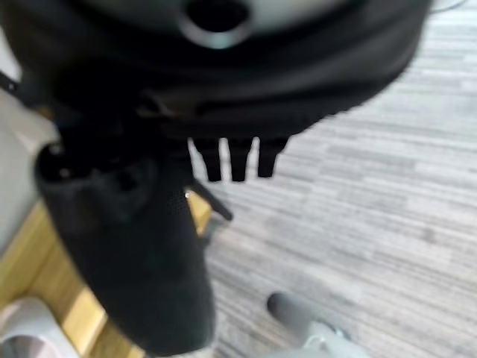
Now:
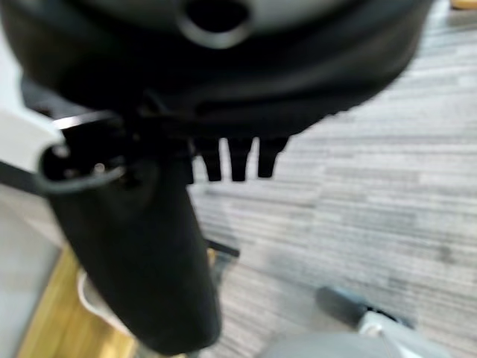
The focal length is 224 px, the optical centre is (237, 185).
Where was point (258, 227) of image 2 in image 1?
[254, 194]
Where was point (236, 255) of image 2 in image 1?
[229, 218]
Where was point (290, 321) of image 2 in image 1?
[274, 284]
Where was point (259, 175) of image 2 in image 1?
on the gripper
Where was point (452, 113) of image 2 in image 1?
[452, 112]
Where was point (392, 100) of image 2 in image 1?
[400, 92]
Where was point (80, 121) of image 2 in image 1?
moved
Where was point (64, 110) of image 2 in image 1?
moved
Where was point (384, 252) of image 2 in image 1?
[373, 228]
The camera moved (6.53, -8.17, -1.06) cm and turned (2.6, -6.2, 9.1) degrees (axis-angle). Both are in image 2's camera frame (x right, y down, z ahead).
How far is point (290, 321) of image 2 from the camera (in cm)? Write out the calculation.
In image 1: (274, 284)
Lens distortion: small
Corrected for the turn = (274, 284) rotated by (-2.6, 6.2, -9.1) degrees = (317, 290)
Disparity in y = 290 - 321 = -31 px
Pixels from centre = 290 - 185 = 105 px
Depth = (focal length × move down - pixels from centre × move ahead) / disparity = (224 × (-8.17) - 105 × (-1.06)) / (-31) = (-1830.08 - (-111.3)) / (-31) = -1718.78 / (-31) = 55.4 cm
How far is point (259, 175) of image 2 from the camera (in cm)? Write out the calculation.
In image 1: it moves with the camera, so can't triangulate
Depth ≈ 11.4 cm
